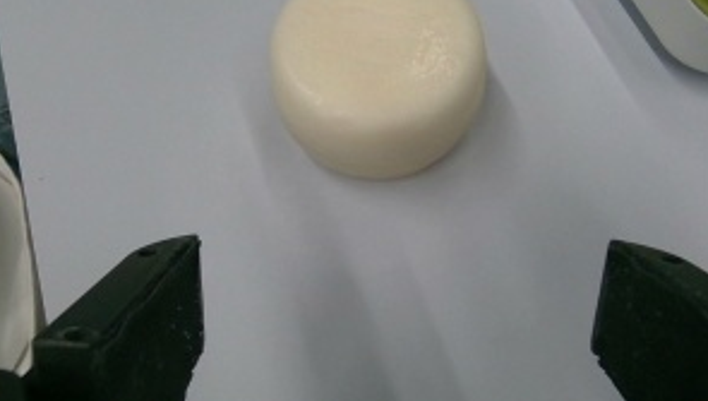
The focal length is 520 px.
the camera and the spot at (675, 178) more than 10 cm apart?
Yes

